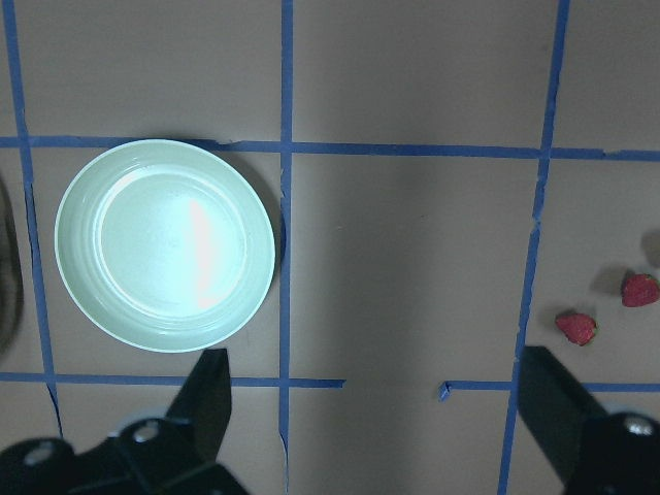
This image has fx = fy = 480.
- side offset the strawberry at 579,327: Right 21 cm.
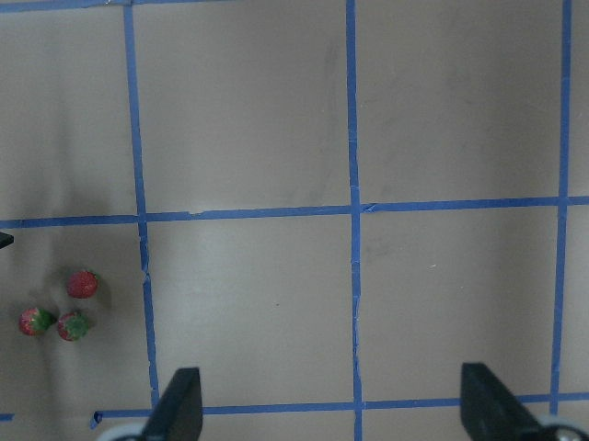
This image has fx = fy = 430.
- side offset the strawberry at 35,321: Left 31 cm.
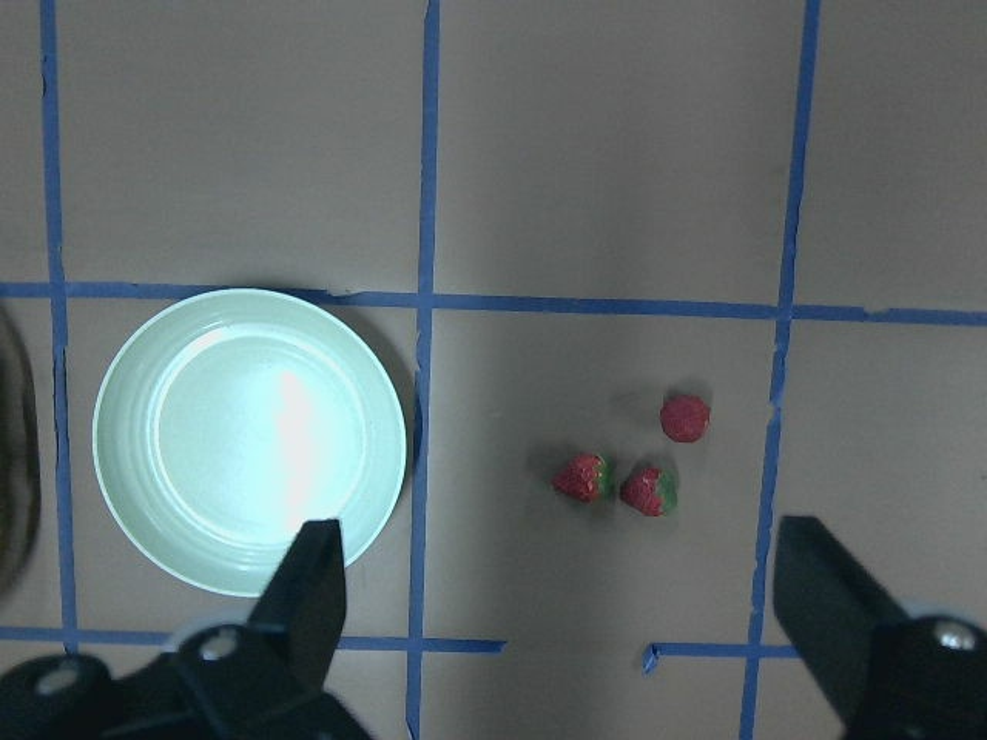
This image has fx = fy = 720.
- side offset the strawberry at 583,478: Right 3 cm.
